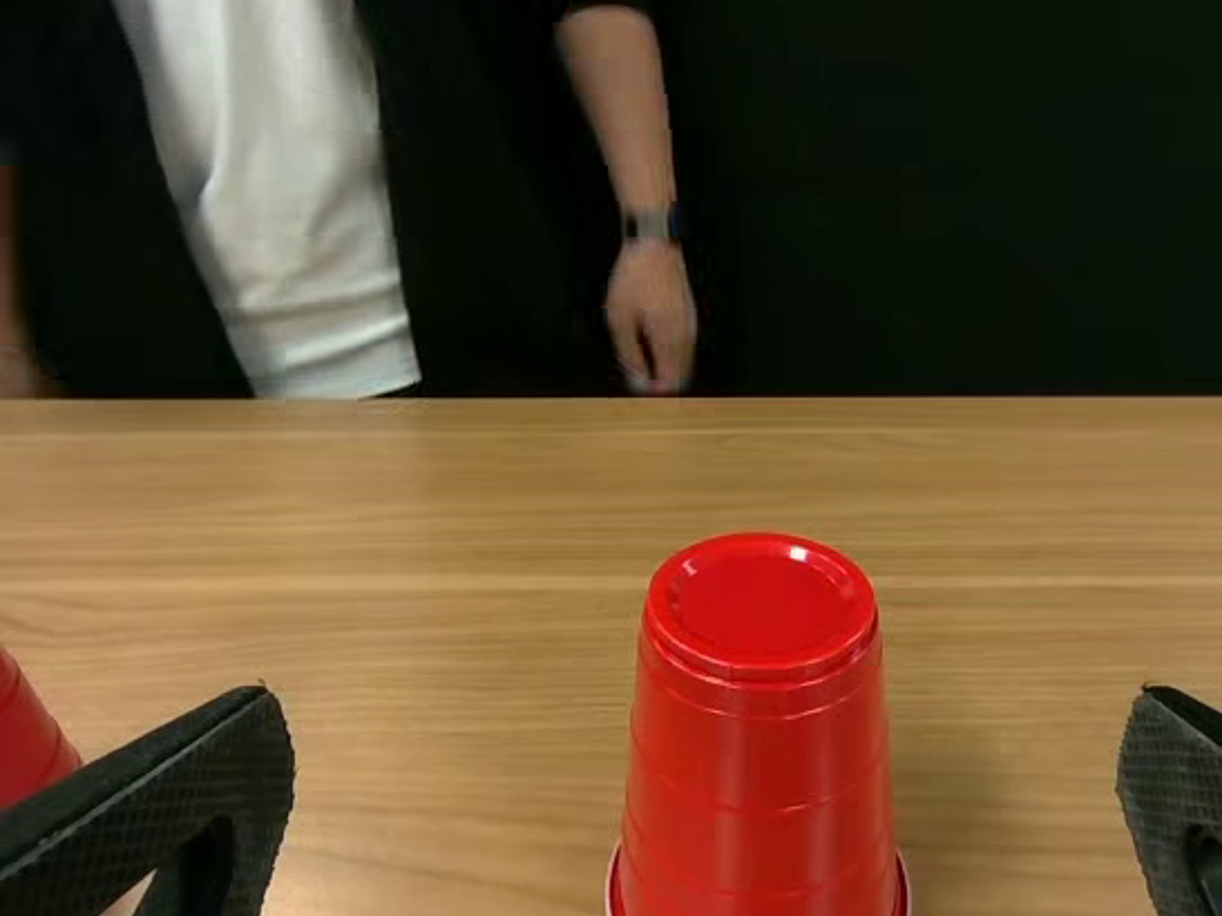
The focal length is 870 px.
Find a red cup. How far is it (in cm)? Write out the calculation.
Pixel: (756, 829)
Edges: (631, 742), (885, 742)
Span in pixels = 885 - 631 = 254 px
True span ≈ 6.8 cm
Depth = focal length * true span / span in pixels = 870 * 6.8 / 254 = 23.3 cm
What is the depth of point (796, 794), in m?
0.215
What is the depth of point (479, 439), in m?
0.587
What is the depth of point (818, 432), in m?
0.587
